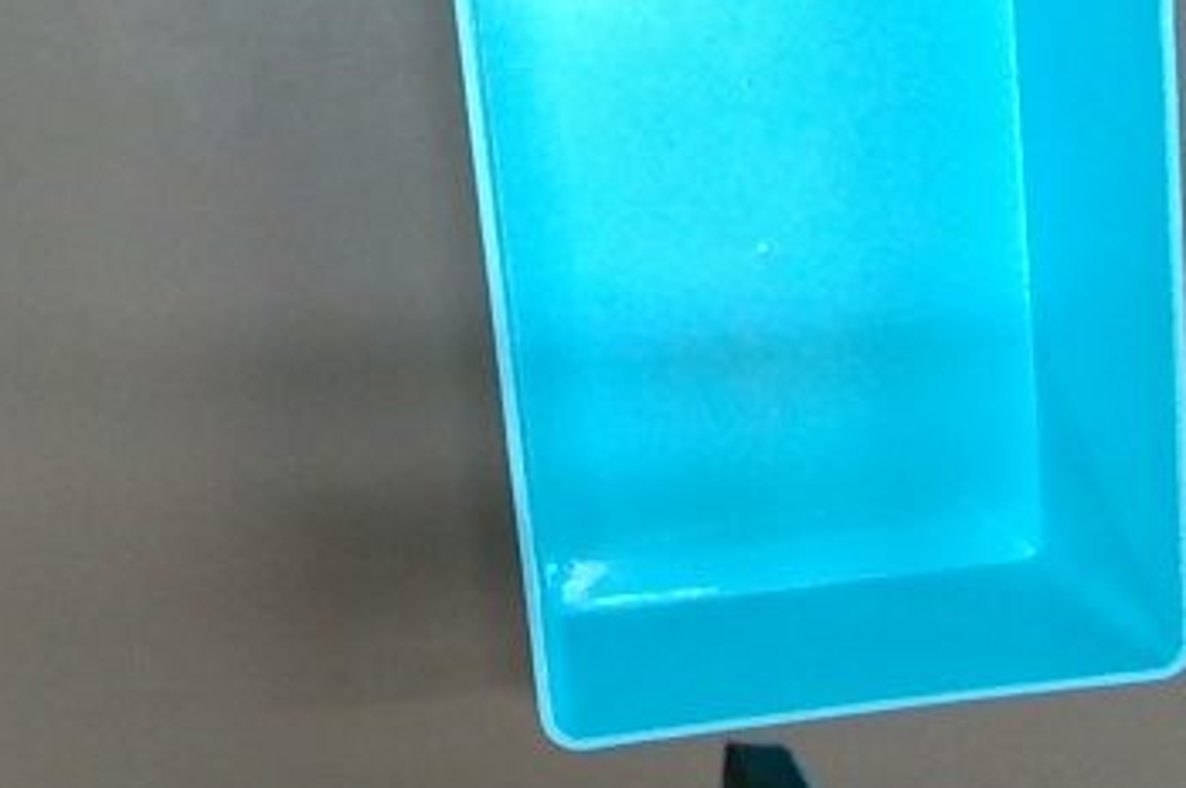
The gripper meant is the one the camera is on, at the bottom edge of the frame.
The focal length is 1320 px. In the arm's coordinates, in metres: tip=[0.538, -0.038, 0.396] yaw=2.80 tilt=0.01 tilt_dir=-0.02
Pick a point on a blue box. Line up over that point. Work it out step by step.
Blue box: pixel (820, 86)
Spot straight below the gripper: (411, 325)
Error right in the picture ≈ 0.171 m
Error up in the picture ≈ 0.099 m
Picture right, in the arm's axes = (cos(yaw), sin(yaw)) = (cos(2.80), sin(2.80)) = (-0.942, 0.335)
Picture up, in the arm's axes = (-sin(yaw), cos(yaw)) = (-0.335, -0.942)
Move = error right * picture right + error up * picture up = 0.171 * (-0.942, 0.335) + 0.099 * (-0.335, -0.942) = (-0.194, -0.036) m
Target = tip + move = (0.538, -0.038) + (-0.194, -0.036) = (0.344, -0.074) m
Distance to move = sqrt((-0.194)^2 + (-0.036)^2) = 0.197 m
Already lined up (within 0.02 m)? 0.197 >= 0.02, so no
